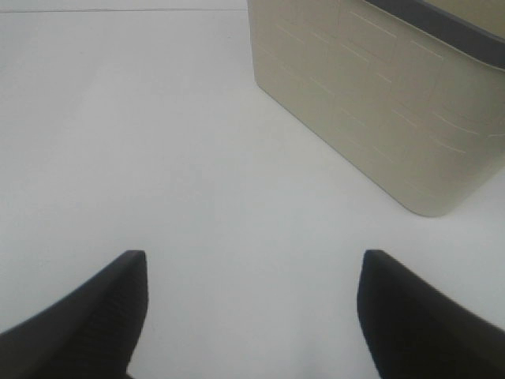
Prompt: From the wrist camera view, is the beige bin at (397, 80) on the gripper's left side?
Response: no

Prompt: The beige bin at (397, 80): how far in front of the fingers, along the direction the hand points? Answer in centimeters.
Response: approx. 23.7 cm

